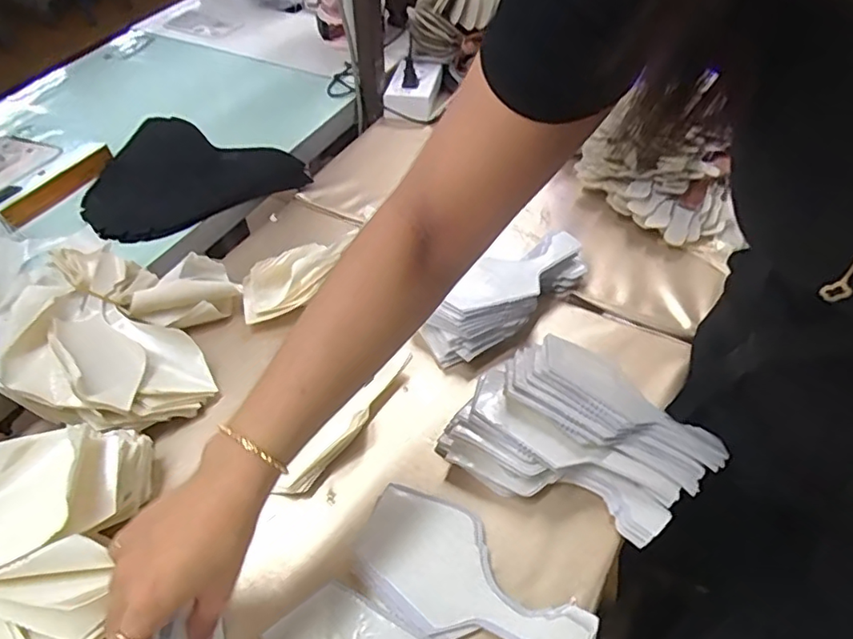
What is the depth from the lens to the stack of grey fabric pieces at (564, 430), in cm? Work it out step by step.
Edge pixels: (475, 385), (671, 520)
Actual size across the line of sight ≈ 21.0 cm
Apparent size = √((671 - 475)² + (520 - 385)²) = 238 px
Focal length ≈ 570 px
Depth = focal length × actual size / apparent size = 570 × 21.0 / 238 = 50.3 cm
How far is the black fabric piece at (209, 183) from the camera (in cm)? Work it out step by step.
Edge pixels: (83, 221), (283, 150)
Actual size across the line of sight ≈ 28.5 cm
Apparent size = √((283 - 83)² + (221 - 150)²) = 212 px
Depth = focal length × actual size / apparent size = 570 × 28.5 / 212 = 76.6 cm
